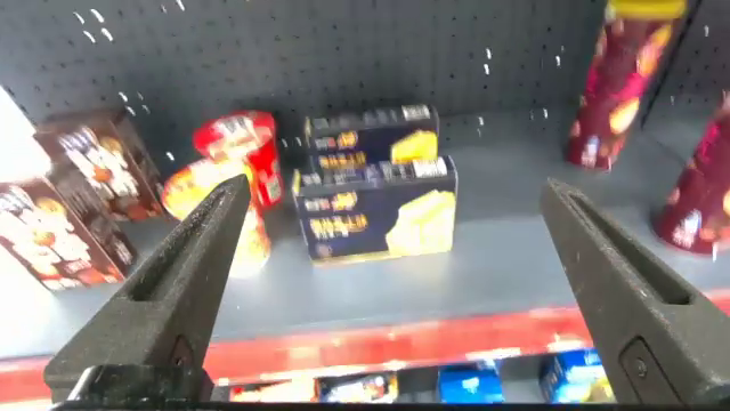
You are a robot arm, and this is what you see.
**Question:** What distance is the dark blue cracker box near [376, 210] from the camera at?
**Answer:** Roughly 366 mm from the viewpoint.

**Question:** What's the span of the dark blue cracker box near [376, 210] along its longest direction?
**Answer:** It measures roughly 154 mm.

